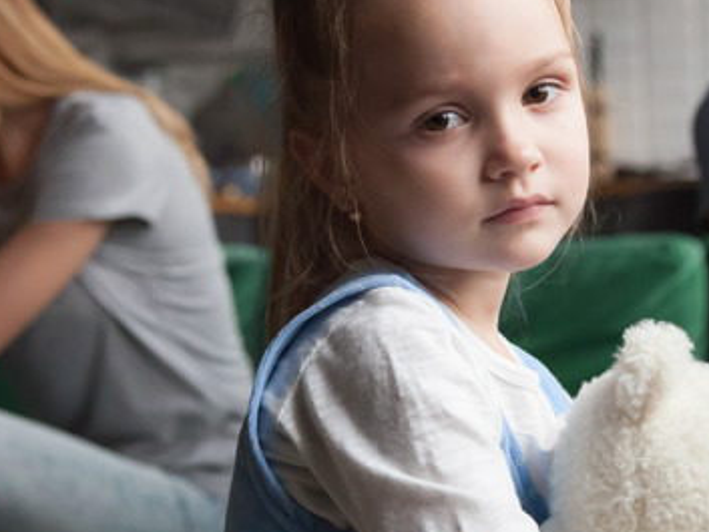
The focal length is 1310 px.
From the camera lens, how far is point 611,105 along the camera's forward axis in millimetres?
4820

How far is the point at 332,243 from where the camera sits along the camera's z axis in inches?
28.3

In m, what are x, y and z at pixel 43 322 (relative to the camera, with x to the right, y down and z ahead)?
(-0.37, 0.07, 1.59)

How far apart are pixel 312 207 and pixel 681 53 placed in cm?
423

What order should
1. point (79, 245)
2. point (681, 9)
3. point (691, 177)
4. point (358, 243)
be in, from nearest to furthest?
point (358, 243) → point (79, 245) → point (691, 177) → point (681, 9)

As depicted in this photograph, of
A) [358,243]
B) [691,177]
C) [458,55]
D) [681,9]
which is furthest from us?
[681,9]

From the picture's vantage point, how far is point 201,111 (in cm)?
506

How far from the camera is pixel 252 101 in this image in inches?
184

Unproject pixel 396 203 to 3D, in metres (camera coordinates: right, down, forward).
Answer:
(0.02, -0.03, 0.64)

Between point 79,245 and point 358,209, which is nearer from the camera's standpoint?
point 358,209

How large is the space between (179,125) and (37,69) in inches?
7.6

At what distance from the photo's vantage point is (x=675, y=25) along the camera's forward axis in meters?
4.72

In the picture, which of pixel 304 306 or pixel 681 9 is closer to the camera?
pixel 304 306

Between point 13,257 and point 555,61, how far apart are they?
97cm

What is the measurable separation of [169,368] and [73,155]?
0.28 meters

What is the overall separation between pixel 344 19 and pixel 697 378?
246 millimetres

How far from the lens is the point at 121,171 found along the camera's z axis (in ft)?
5.05

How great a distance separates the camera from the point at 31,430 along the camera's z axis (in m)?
1.38

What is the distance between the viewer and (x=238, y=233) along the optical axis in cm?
391

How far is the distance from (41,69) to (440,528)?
4.05ft

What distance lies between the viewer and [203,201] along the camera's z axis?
5.59 ft

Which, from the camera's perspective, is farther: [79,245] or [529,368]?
[79,245]

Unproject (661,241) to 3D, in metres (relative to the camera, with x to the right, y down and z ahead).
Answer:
(0.41, -0.03, 1.74)
